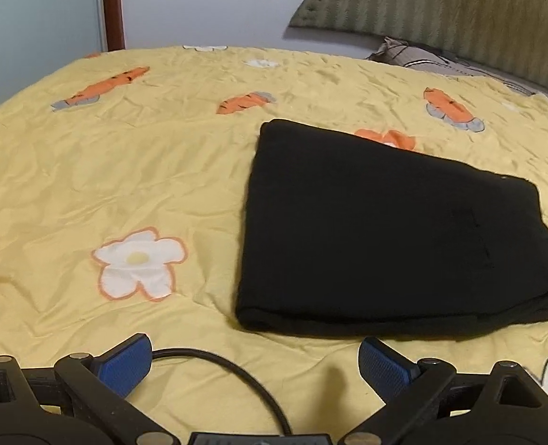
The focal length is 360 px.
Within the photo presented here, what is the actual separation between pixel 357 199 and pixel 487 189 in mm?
132

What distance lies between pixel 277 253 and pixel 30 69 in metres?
1.09

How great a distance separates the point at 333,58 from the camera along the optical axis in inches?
28.40

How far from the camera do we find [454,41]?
1195 mm

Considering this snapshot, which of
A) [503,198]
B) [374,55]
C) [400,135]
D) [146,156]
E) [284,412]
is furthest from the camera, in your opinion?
[374,55]

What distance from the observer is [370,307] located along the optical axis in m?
0.18

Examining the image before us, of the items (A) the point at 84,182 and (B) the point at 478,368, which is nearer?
(B) the point at 478,368

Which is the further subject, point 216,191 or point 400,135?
point 400,135

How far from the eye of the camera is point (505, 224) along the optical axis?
244 millimetres

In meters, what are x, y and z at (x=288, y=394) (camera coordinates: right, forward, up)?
(0.008, 0.158, -0.084)

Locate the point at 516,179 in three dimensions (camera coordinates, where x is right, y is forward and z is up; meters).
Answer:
(0.243, 0.292, 0.048)

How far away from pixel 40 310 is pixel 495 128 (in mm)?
633

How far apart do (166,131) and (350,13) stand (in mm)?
1174

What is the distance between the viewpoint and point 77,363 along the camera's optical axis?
0.09 metres

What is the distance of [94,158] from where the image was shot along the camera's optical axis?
32.2 centimetres

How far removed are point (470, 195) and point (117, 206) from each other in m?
0.29

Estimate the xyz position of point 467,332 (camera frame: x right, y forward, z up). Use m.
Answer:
(0.118, 0.182, -0.063)

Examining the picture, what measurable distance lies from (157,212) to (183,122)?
0.17m

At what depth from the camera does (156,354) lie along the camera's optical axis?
0.17 m

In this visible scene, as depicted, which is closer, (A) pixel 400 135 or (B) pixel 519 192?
(B) pixel 519 192

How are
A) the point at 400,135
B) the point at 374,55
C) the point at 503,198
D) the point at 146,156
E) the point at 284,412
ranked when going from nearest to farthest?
1. the point at 284,412
2. the point at 503,198
3. the point at 146,156
4. the point at 400,135
5. the point at 374,55

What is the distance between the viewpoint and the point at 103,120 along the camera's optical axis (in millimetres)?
392

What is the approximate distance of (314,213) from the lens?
24.0 centimetres
